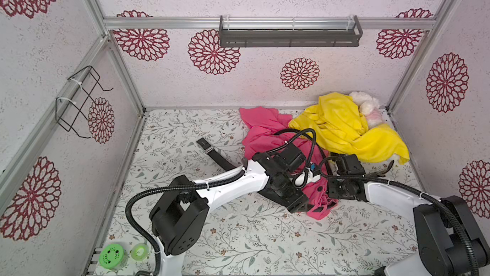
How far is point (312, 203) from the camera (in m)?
0.84
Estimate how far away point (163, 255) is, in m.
0.53
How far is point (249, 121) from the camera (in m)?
1.14
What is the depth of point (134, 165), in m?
1.04
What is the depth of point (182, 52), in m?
1.05
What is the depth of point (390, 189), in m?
0.59
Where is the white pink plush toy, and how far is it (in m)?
(375, 115), 1.069 m
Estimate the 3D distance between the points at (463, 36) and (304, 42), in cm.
51.2
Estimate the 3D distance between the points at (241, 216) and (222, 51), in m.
0.63
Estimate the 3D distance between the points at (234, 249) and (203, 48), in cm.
74.4
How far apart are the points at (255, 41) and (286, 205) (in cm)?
54.9
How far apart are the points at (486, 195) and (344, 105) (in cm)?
51.7
